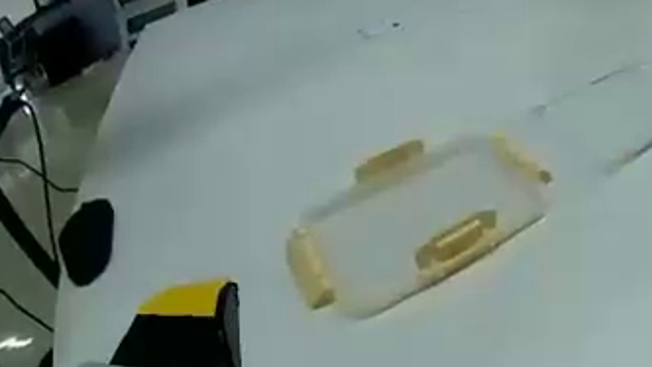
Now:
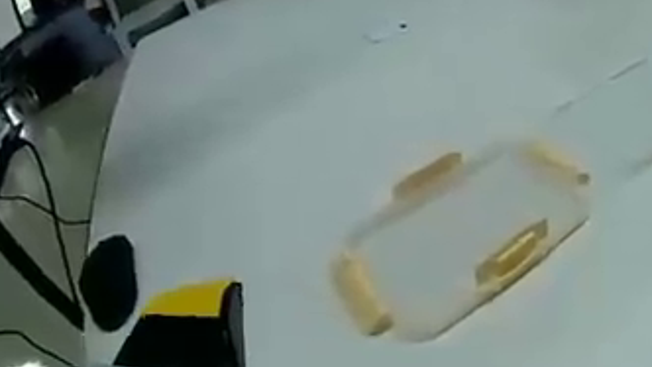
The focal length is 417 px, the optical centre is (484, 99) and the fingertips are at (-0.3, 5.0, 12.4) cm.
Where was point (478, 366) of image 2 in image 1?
[411, 348]
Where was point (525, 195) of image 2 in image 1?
[483, 188]
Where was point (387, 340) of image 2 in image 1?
[329, 314]
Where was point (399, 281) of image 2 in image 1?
[347, 259]
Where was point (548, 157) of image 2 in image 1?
[511, 154]
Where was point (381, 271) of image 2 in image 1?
[331, 249]
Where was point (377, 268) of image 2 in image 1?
[327, 245]
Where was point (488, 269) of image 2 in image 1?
[428, 254]
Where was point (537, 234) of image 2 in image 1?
[483, 223]
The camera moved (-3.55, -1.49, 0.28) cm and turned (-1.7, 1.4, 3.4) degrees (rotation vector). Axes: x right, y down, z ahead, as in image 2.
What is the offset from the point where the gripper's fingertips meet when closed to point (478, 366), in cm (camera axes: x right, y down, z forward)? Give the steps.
Match in image 1: (411, 348)
Lens distortion: too large to triangulate
Estimated depth ≈ 21.0 cm
Right of the camera ≈ -0.4 cm
Down from the camera ≈ 15.8 cm
From the fingertips = (right, down, depth) - fingertips = (-0.4, 15.8, 21.0) - (-0.3, 5.0, 12.4) = (-0.1, 10.8, 8.6) cm
Would closing now pinch that exact spot? no
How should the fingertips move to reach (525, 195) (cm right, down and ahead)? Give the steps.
Match in image 1: (483, 188)
Lens distortion: small
Without the rotation = (483, 188) rotated by (1.7, -1.4, -3.4) degrees = (478, 175)
Parallax in x = 478 - 525 = -47 px
Pixels from centre = 478 - 484 = -6 px
Depth = (focal length * move right - pixels from centre * move ahead) / parallax = (417 * (-3.55) - (-6) * 0.28) / (-47) = (-1480.35 - (-1.68)) / (-47) = -1478.67 / (-47) = 31.5 cm
Right of the camera = (x - centre x) * depth / focal length = (525 - 484) * 31.5 / 417 = 3.1 cm
Down from the camera = (y - centre y) * depth / focal length = (195 - 99) * 31.5 / 417 = 7.3 cm
From the fingertips = (right, down, depth) - fingertips = (3.1, 7.3, 31.5) - (-0.3, 5.0, 12.4) = (3.4, 2.3, 19.1) cm
Would closing now pinch that exact spot? no
